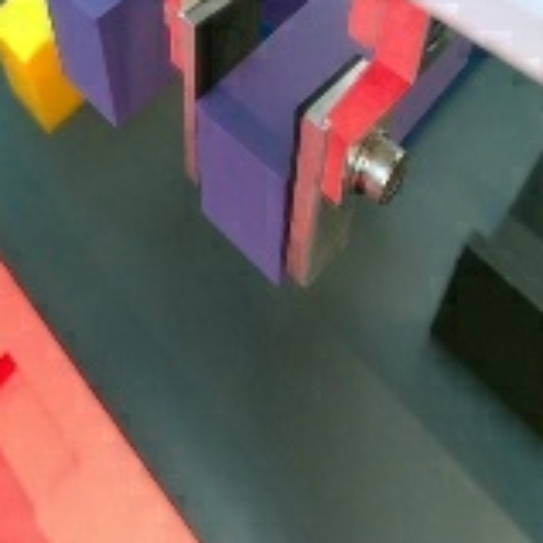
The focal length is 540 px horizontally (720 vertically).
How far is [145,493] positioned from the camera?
0.491ft

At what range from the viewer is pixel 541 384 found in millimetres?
199

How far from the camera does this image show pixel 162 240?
0.251 m

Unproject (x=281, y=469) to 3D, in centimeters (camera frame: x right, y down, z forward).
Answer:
(0.4, 5.8, 20.7)

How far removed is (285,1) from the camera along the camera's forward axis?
0.216 metres

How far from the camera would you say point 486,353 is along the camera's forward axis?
0.213 metres

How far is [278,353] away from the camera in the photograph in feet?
0.748

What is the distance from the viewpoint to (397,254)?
0.249 meters

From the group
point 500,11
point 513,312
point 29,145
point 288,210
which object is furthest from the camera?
point 29,145

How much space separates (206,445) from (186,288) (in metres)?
0.057

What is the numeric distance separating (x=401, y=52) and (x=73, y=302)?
17.8 cm

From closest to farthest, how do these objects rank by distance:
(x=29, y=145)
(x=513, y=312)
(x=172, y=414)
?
(x=513, y=312)
(x=172, y=414)
(x=29, y=145)

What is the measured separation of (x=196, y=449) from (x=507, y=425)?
0.405ft

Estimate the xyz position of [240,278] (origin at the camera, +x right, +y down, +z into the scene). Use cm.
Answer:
(-1.4, 0.3, 24.3)

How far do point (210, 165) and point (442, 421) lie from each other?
12.6 centimetres

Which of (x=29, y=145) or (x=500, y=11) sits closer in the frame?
(x=500, y=11)

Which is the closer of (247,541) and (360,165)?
(360,165)

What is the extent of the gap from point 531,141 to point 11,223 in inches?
10.21

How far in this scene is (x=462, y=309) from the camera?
0.691 feet

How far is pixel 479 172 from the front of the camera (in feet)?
0.885

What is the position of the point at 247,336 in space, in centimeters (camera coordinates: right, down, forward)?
(-1.1, 2.1, 23.1)

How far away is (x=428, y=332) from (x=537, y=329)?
52mm

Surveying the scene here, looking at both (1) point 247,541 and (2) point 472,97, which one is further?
(2) point 472,97
